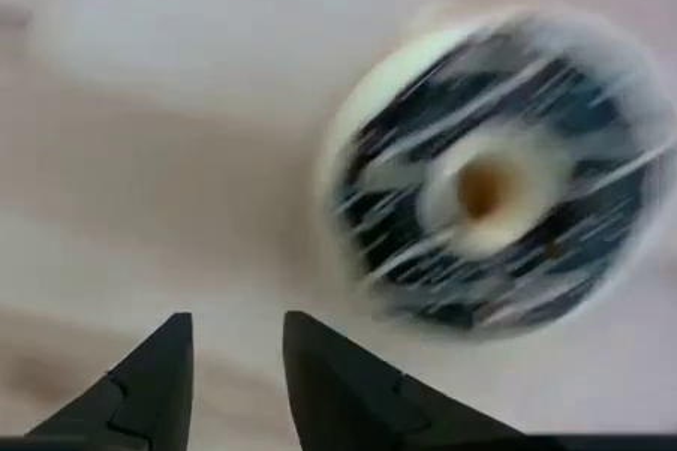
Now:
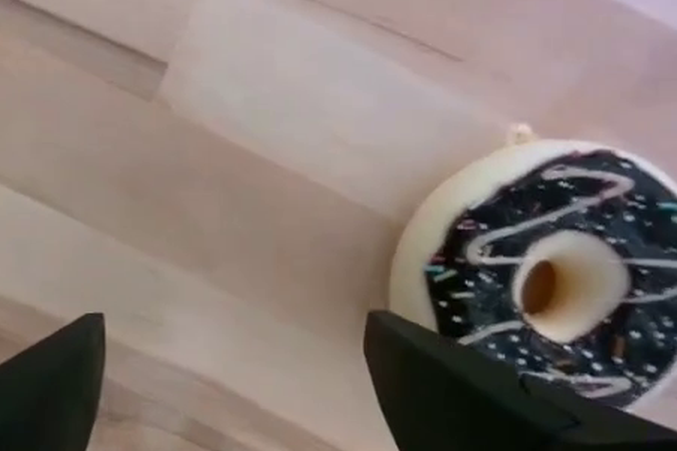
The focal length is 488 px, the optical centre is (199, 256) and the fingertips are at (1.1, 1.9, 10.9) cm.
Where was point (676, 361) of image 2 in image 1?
[627, 244]
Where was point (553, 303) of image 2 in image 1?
[498, 200]
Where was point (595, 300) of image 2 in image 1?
[534, 193]
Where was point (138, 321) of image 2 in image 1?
[66, 295]
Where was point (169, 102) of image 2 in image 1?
[42, 59]
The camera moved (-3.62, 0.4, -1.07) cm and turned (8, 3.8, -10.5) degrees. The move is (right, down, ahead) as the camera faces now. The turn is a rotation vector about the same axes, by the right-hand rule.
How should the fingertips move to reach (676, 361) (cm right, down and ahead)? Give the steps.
Same point in image 1: (627, 244)
Lens distortion: small
With the camera's turn undone = (627, 244) rotated by (-8, -3.8, 10.5) degrees = (569, 384)
Parallax in x = 569 - 676 = -107 px
Pixels from centre = 569 - 199 = 370 px
Depth = (focal length * move right - pixels from centre * move ahead) / parallax = (488 * (-3.62) - 370 * (-1.07)) / (-107) = (-1766.56 - (-395.9)) / (-107) = -1370.66 / (-107) = 12.8 cm
Right of the camera ~ 12.7 cm
Down from the camera ~ 2.8 cm
Offset = (right, down, depth) - fingertips = (12.7, 2.8, 12.8) - (1.1, 1.9, 10.9) = (11.6, 0.9, 1.9) cm
Between the fingers? no
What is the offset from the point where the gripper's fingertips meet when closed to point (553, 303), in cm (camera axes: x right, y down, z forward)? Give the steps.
Same point in image 1: (498, 200)
Lens distortion: small
With the camera's turn undone = (498, 200) rotated by (-8, -3.8, 10.5) degrees = (455, 319)
Parallax in x = 455 - 553 = -98 px
Pixels from centre = 455 - 199 = 256 px
Depth = (focal length * move right - pixels from centre * move ahead) / parallax = (488 * (-3.62) - 256 * (-1.07)) / (-98) = (-1766.56 - (-273.92)) / (-98) = -1492.64 / (-98) = 15.2 cm
Right of the camera = (x - centre x) * depth / focal length = (553 - 199) * 15.2 / 488 = 11.0 cm
Down from the camera = (y - centre y) * depth / focal length = (303 - 256) * 15.2 / 488 = 1.5 cm
Offset = (right, down, depth) - fingertips = (11.0, 1.5, 15.2) - (1.1, 1.9, 10.9) = (9.9, -0.4, 4.3) cm
Between the fingers? no
